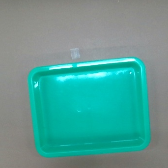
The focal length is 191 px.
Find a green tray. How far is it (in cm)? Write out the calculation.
Location: (90, 108)
Endpoints: (31, 113), (148, 102)
Span in the image = sqrt((148 - 31)^2 + (113 - 102)^2) = 118 px
Actual span: about 33.0 cm
Distance from the camera = focal length * actual span / span in the image = 191 * 33.0 / 118 = 53.4 cm
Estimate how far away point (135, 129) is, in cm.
56.3
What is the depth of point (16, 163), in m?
0.596
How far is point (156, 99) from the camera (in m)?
0.552
